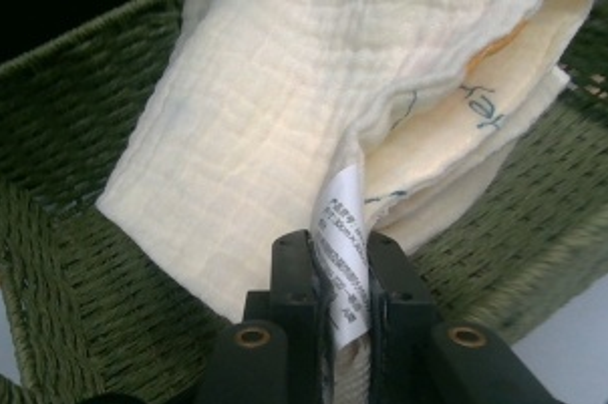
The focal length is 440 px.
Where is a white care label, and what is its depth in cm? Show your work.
Location: (337, 218)
Endpoints: (316, 259), (364, 255)
Apparent size = sqrt((364 - 316)**2 + (259 - 255)**2) = 48 px
Physical size ~ 1.0 cm
Distance from the camera = focal length * physical size / apparent size = 440 * 1.0 / 48 = 9.2 cm
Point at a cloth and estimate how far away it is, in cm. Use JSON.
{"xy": [339, 111], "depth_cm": 14.6}
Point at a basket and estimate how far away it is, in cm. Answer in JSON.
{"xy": [23, 135], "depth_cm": 26.7}
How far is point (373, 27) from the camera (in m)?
0.143
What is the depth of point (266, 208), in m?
0.149
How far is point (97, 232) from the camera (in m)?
0.310
